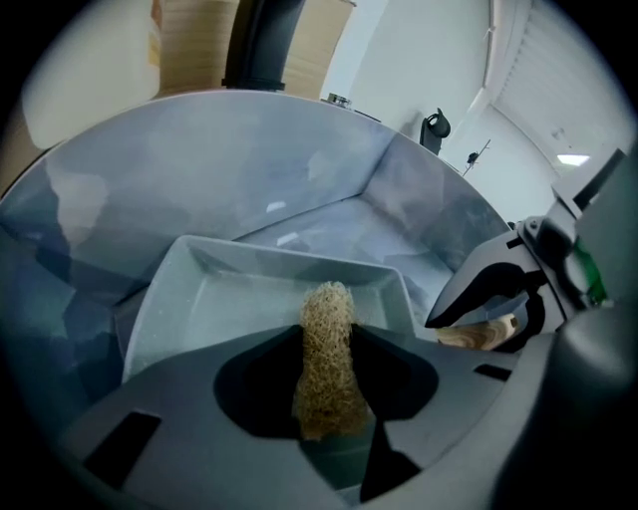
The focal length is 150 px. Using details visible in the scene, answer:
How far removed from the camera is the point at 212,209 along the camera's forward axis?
0.337ft

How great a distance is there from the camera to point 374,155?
0.20 metres

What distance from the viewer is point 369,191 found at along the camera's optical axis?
10.84 inches

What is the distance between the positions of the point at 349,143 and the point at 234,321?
212 mm

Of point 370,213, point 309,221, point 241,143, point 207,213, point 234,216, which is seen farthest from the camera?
point 370,213

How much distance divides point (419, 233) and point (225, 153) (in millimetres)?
289

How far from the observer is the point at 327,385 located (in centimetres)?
7.6

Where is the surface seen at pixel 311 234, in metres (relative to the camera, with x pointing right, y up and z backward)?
(-0.013, 0.023, -0.186)

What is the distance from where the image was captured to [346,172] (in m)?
0.19

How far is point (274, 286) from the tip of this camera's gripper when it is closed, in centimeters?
5.9

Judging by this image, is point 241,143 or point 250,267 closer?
point 241,143

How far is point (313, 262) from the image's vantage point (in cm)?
12.3

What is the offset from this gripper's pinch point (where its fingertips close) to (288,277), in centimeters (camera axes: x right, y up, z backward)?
(-3.9, 3.1, -2.5)

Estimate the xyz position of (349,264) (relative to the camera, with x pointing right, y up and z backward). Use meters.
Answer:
(0.023, -0.010, -0.127)

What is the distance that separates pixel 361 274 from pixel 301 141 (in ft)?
0.43

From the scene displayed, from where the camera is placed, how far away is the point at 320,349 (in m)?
0.09

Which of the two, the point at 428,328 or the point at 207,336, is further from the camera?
the point at 428,328

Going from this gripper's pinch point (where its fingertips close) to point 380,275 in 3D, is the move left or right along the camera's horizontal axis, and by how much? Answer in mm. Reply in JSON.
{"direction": "right", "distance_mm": 49}

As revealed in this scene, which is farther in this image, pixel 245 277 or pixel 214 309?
pixel 245 277

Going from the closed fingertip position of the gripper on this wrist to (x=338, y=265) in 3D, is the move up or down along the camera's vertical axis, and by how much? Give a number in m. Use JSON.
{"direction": "up", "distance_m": 0.043}

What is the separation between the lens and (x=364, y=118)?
0.422 ft

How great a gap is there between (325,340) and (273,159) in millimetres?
140

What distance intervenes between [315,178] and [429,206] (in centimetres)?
18.8

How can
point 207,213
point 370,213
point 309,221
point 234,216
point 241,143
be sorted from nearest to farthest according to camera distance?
1. point 241,143
2. point 207,213
3. point 234,216
4. point 309,221
5. point 370,213

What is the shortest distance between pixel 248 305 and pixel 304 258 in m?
0.06

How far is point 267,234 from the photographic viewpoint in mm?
166

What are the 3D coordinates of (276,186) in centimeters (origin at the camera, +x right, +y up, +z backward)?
(-4.4, 6.4, -13.4)
